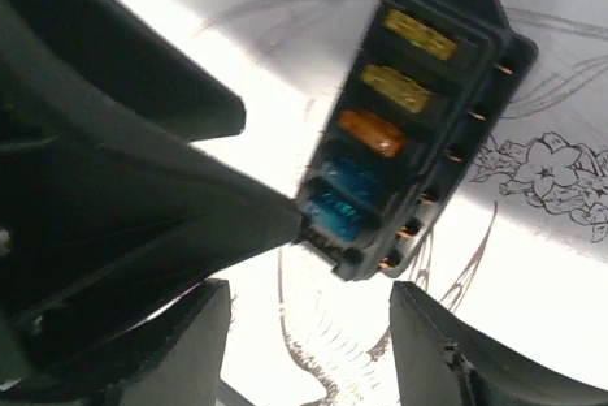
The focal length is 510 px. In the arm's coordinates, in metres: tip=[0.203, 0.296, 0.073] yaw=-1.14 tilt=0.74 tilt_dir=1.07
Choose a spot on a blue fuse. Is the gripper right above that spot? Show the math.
Blue fuse: pixel (330, 212)
Spot straight below the gripper: (343, 258)
Gap right in the picture ≈ -0.002 m
Gap up in the picture ≈ 0.017 m
Picture right, in the arm's axes = (cos(yaw), sin(yaw)) = (cos(-1.14), sin(-1.14)) = (0.418, -0.909)
Picture up, in the arm's axes = (-sin(yaw), cos(yaw)) = (0.909, 0.418)
Move = gap right · picture right + gap up · picture up = -0.002 · (0.418, -0.909) + 0.017 · (0.909, 0.418) = (0.015, 0.009) m
New position = tip + move = (0.203, 0.296) + (0.015, 0.009) = (0.218, 0.305) m
Distance to move = √(0.015² + 0.009²) = 0.017 m
Lined up (within 0.02 m)? 0.017 < 0.02, so yes
